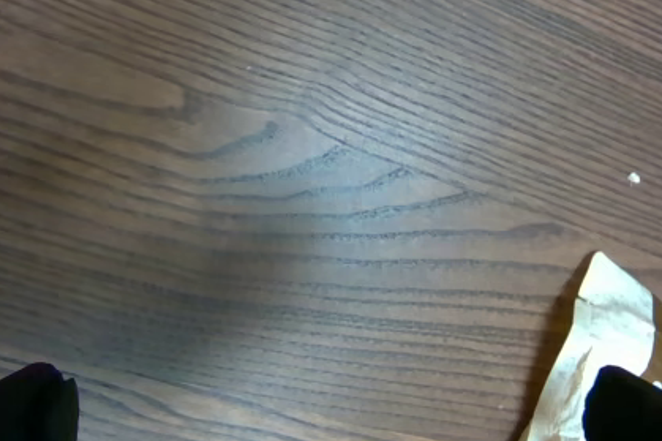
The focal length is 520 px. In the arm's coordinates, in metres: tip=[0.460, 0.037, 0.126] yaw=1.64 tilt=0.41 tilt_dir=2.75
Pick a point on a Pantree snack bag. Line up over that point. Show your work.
Pantree snack bag: at (632, 335)
Going straight down, the gripper lands at: (253, 264)
Gap right in the image ~ 0.196 m
Gap up in the image ~ -0.043 m
Image right, in the arm's axes = (cos(yaw), sin(yaw)) = (cos(1.64), sin(1.64)) = (-0.069, 0.998)
Image up, in the arm's axes = (-sin(yaw), cos(yaw)) = (-0.998, -0.069)
Move = gap right * image right + gap up * image up = 0.196 * (-0.069, 0.998) + (-0.043) * (-0.998, -0.069) = (0.029, 0.199) m
Target = tip + move = (0.460, 0.037) + (0.029, 0.199) = (0.489, 0.236) m
Length of the move = sqrt(0.029**2 + 0.199**2) = 0.201 m
Already lined up (within 0.02 m)? 0.201 >= 0.02, so no
